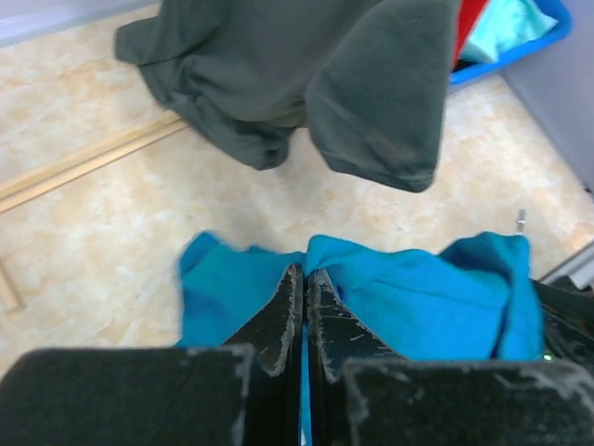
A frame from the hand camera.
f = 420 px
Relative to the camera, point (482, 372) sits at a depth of 1.3 inches.
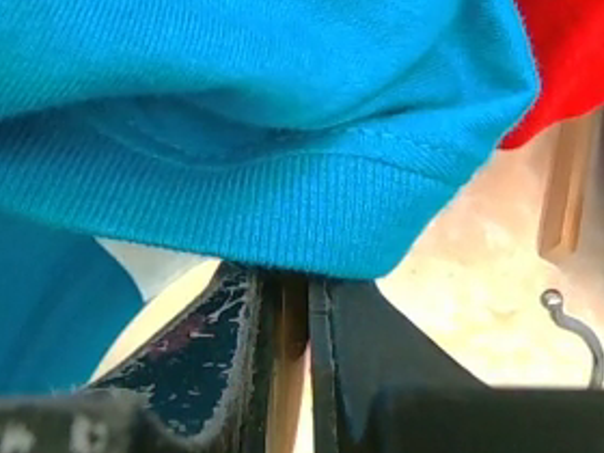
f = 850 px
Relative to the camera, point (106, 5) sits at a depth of 3.7 inches.
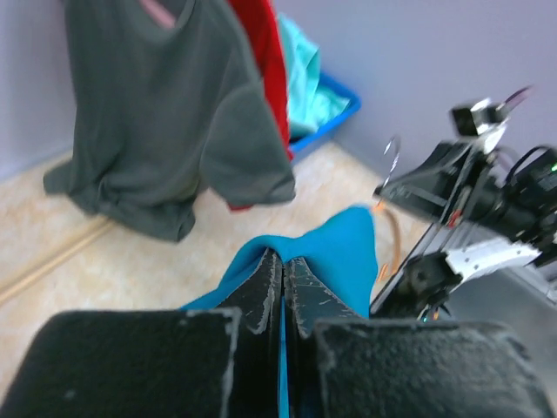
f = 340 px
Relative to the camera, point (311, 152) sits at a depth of 34.8 inches.
